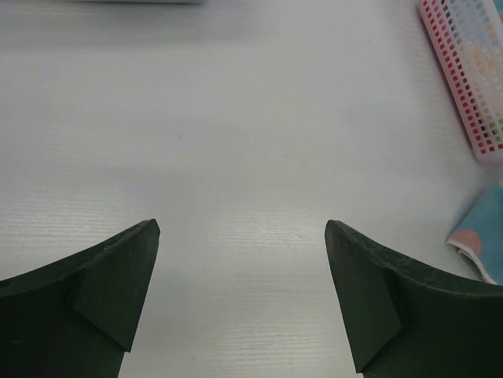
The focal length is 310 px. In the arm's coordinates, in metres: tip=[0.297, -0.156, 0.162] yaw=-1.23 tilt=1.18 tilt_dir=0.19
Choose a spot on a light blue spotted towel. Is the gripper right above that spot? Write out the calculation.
Light blue spotted towel: pixel (477, 236)
Spot straight below the gripper: (191, 251)
Gap right in the image ≈ 0.371 m
Gap up in the image ≈ 0.026 m
Image right, in the arm's axes = (cos(yaw), sin(yaw)) = (cos(-1.23), sin(-1.23)) = (0.334, -0.942)
Image up, in the arm's axes = (-sin(yaw), cos(yaw)) = (0.942, 0.334)
Move = gap right · image right + gap up · image up = 0.371 · (0.334, -0.942) + 0.026 · (0.942, 0.334) = (0.148, -0.341) m
Goal = tip + move = (0.297, -0.156) + (0.148, -0.341) = (0.445, -0.497) m
Distance to move = √(0.148² + (-0.341)²) = 0.372 m
Lined up (within 0.02 m)? 0.372 ≥ 0.02, so no
